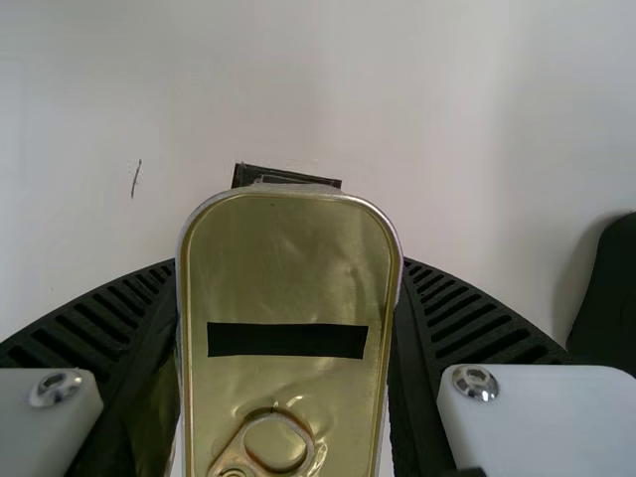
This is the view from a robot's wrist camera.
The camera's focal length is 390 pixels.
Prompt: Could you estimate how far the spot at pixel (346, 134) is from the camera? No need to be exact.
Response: I'd estimate 21 centimeters.

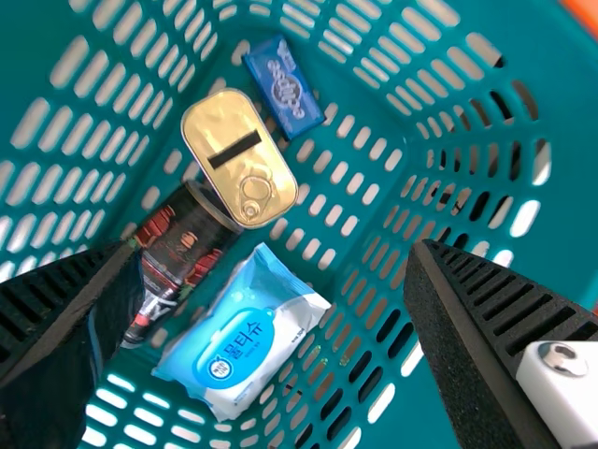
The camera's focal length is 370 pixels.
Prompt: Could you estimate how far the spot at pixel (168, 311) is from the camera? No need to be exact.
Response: I'd estimate 27 centimeters.

